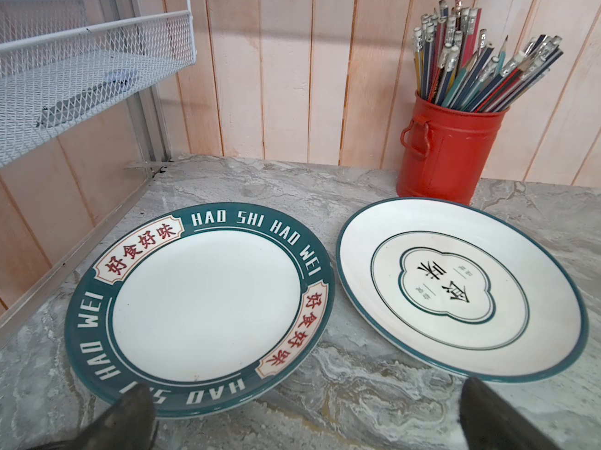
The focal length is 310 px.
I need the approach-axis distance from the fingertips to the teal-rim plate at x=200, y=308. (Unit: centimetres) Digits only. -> 14.0
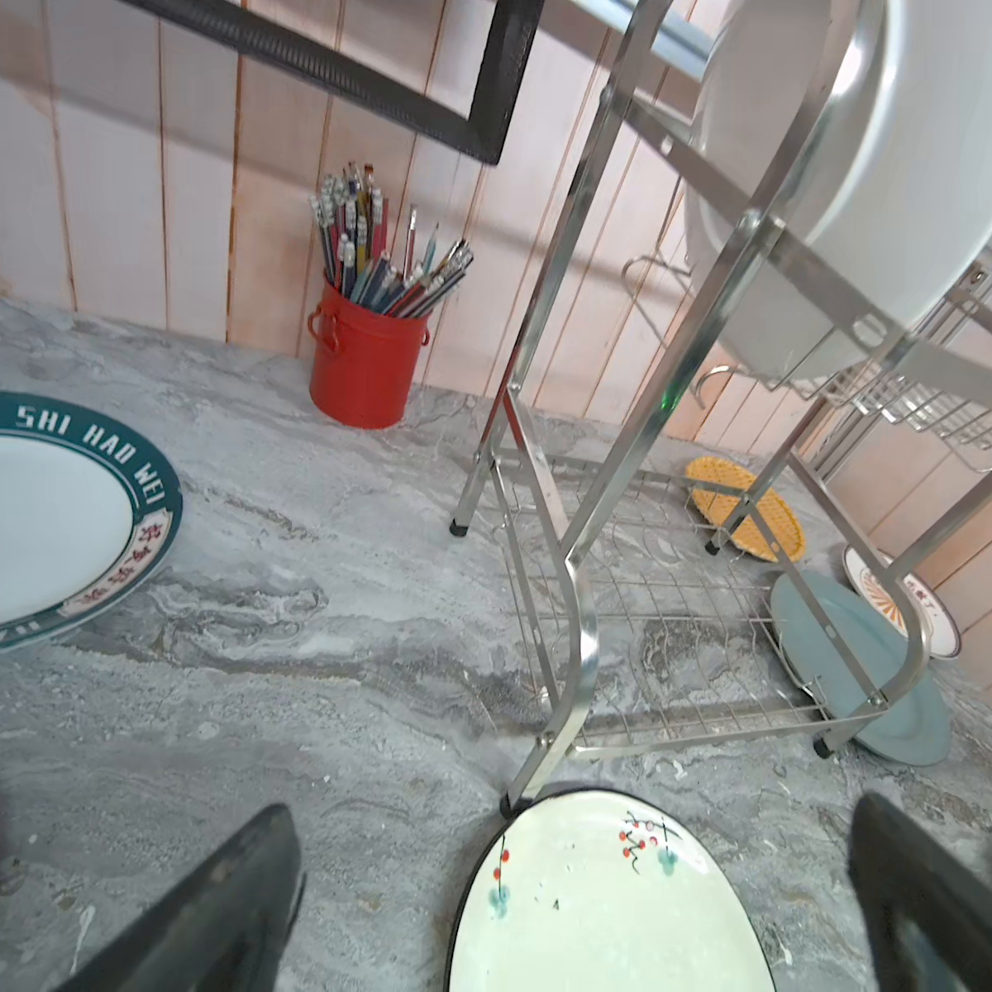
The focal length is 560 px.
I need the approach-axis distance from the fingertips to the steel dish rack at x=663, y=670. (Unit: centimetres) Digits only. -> 32.2
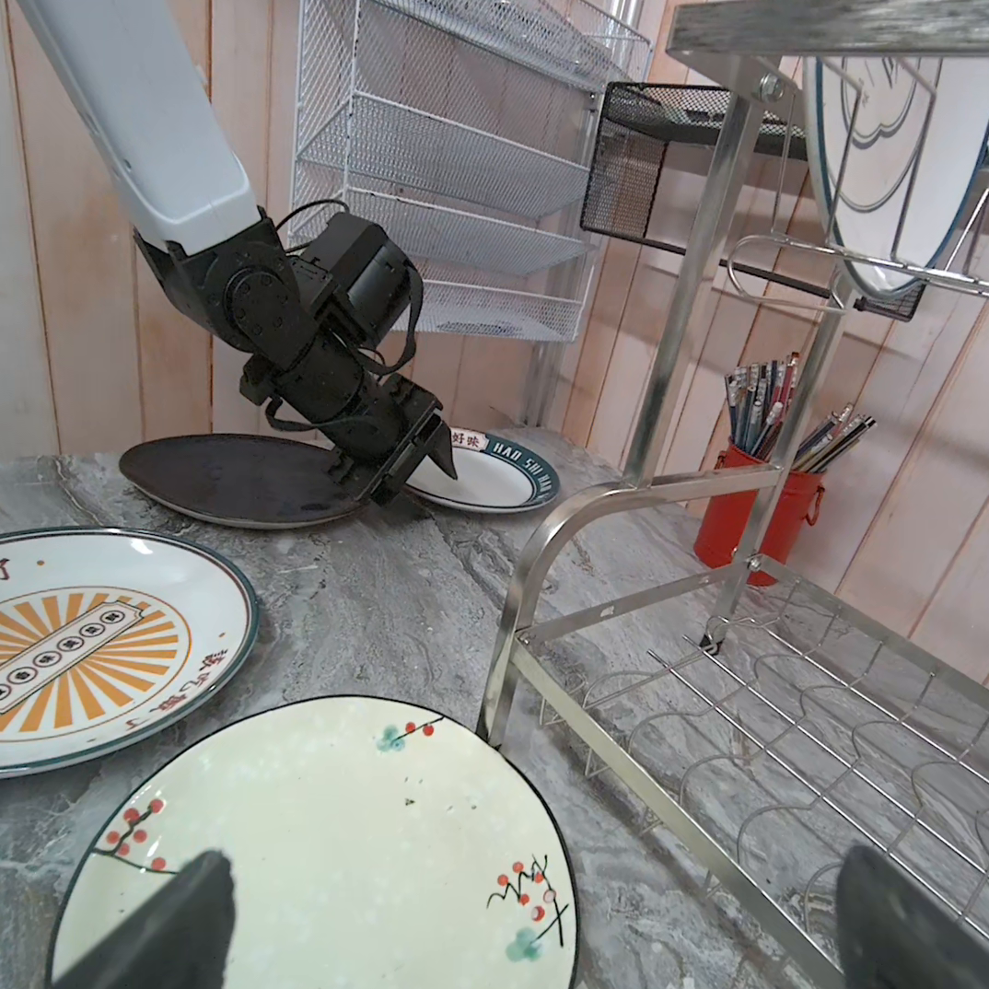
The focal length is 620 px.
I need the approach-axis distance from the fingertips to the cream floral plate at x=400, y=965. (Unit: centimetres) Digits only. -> 8.4
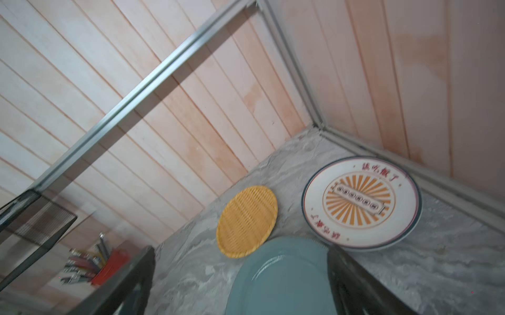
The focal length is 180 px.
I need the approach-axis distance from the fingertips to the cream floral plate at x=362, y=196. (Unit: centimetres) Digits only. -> 18.4
